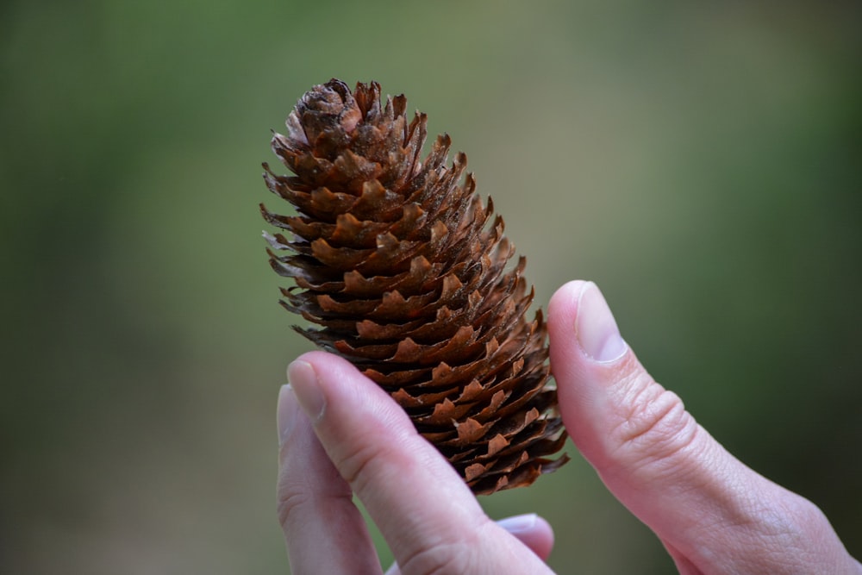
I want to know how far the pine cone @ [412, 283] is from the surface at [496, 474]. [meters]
Approximately 0.041 m.
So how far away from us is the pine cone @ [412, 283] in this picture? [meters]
Approximately 0.220 m.
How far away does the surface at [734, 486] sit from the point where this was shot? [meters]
Approximately 0.248 m.
